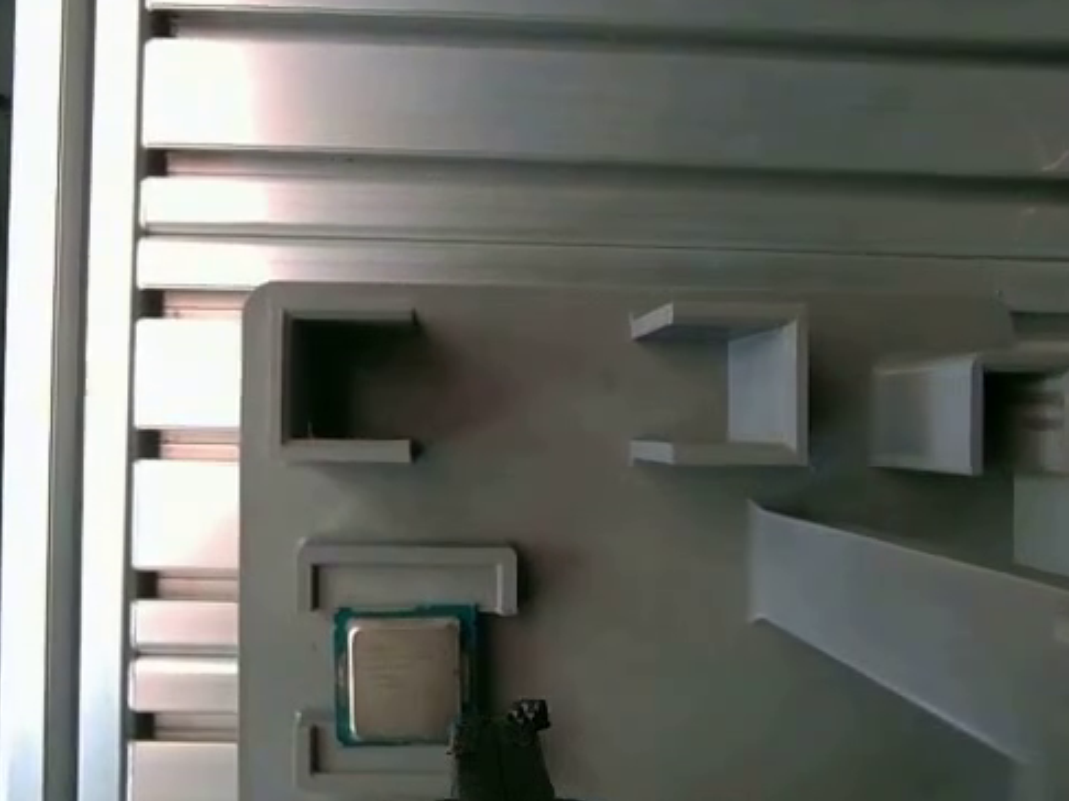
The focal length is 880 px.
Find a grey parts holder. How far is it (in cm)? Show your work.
Location: (1008, 406)
Edge pixels: (978, 353), (978, 474)
Size in pixels = 474 − 353 = 121 px
True size ≈ 2.9 cm
Distance = focal length × true size / size in pixels = 880 × 2.9 / 121 = 21.1 cm
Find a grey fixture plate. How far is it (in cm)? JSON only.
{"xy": [691, 709], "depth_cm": 24.3}
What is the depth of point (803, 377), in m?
0.20
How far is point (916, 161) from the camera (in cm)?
25.2
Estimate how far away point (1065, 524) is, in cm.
25.3
